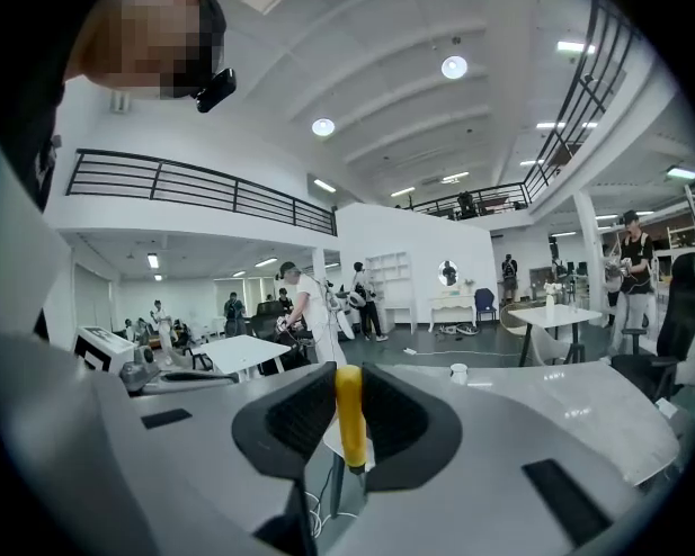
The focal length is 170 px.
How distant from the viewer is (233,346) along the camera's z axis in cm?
159.7

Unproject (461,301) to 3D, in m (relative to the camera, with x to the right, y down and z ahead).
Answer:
(2.360, 0.474, 3.132)

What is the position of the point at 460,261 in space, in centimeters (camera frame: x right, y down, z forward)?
(250.8, -37.1, 338.5)

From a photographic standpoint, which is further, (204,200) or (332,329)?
(204,200)

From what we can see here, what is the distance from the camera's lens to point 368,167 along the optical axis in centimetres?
637.1

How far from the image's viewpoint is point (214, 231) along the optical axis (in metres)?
2.442

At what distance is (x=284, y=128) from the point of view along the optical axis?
3861 millimetres

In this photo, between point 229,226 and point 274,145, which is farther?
point 274,145

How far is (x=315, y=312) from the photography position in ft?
6.146

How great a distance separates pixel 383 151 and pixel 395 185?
2.234 metres

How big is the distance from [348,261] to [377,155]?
14.879 feet

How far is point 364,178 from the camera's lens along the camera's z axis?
7037mm

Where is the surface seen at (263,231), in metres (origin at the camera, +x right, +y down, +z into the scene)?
(-1.702, -0.946, 3.180)

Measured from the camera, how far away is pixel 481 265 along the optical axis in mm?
3145

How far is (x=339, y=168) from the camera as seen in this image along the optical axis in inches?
227.68

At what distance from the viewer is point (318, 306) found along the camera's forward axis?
1.878m

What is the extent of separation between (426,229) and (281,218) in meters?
3.451

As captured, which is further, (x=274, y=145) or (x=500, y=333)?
(x=274, y=145)

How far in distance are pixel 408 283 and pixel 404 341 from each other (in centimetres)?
144.5

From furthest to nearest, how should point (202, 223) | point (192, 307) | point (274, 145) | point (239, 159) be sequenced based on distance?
point (192, 307), point (274, 145), point (239, 159), point (202, 223)

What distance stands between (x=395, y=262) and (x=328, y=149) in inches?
192.15

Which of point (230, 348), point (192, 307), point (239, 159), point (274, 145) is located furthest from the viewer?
point (192, 307)

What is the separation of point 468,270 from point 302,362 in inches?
145.49
